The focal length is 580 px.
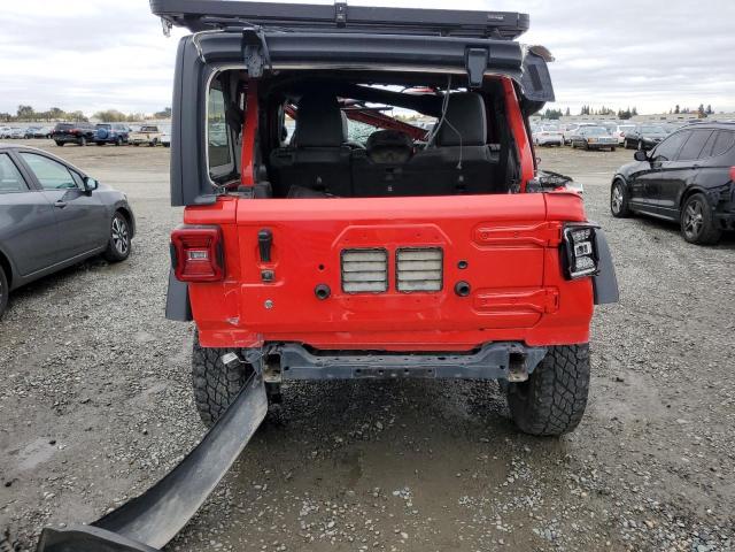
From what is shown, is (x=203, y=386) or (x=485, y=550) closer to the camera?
(x=485, y=550)

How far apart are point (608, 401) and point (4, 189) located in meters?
5.74

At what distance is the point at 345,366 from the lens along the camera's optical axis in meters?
2.79

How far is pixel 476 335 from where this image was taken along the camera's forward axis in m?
2.79

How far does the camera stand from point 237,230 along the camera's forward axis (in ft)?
8.55

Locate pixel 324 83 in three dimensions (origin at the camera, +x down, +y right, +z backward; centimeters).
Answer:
(-128, -29, -389)

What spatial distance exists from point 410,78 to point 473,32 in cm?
65

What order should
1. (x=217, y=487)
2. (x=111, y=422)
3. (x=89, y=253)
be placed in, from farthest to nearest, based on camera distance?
(x=89, y=253) → (x=111, y=422) → (x=217, y=487)

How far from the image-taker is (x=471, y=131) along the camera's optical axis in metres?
3.95

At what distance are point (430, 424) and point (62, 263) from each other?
489 centimetres

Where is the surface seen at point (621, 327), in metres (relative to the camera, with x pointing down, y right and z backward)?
(0.46, 2.29, -5.26)

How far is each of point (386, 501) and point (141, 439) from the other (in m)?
1.57

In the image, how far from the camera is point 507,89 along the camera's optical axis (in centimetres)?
345

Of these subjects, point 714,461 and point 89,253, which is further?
point 89,253

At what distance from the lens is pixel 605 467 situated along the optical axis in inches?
126

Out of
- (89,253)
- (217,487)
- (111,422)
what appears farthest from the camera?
(89,253)

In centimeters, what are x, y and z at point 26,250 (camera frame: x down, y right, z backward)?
(-26, -340, -582)

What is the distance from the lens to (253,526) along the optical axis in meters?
2.75

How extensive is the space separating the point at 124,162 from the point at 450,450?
26.4 m

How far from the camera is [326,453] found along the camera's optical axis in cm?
333

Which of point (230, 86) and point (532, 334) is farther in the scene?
point (230, 86)

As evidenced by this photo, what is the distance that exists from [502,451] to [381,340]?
3.65 feet

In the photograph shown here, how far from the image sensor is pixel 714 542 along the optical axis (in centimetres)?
261
